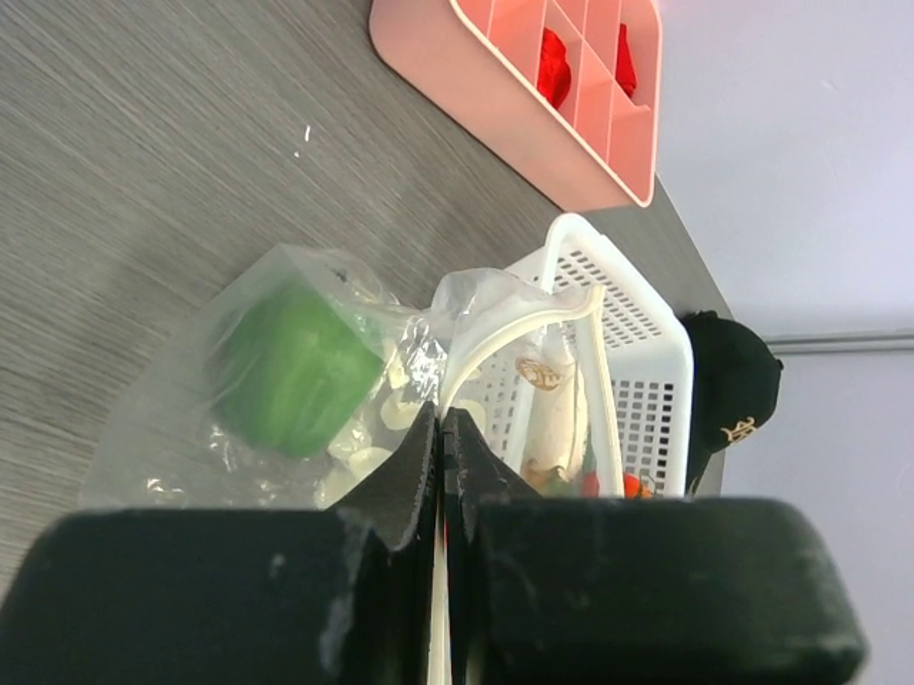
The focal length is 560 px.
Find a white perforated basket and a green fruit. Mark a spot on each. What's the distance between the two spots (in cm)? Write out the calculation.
White perforated basket: at (649, 350), depth: about 52.6 cm
Green fruit: at (296, 371), depth: about 29.4 cm
Offset in the image plane: about 26.4 cm
Depth offset = 52.6 - 29.4 = 23.2 cm
Distance = sqrt(offset in the image plane^2 + depth offset^2) = sqrt(26.4^2 + 23.2^2) = 35.1 cm
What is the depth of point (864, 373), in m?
0.919
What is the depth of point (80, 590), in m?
0.031
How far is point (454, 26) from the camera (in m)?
0.345
